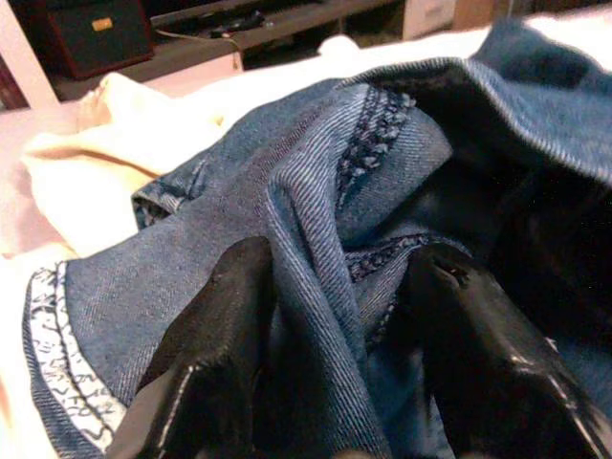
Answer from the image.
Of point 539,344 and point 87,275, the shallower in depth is point 539,344.
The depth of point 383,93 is 9.6 cm.
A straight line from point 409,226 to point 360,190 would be 1.9 cm long.
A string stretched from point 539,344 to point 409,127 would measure 5.6 cm.
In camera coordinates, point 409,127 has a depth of 9.4 cm.
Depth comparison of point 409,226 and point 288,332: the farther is point 409,226.
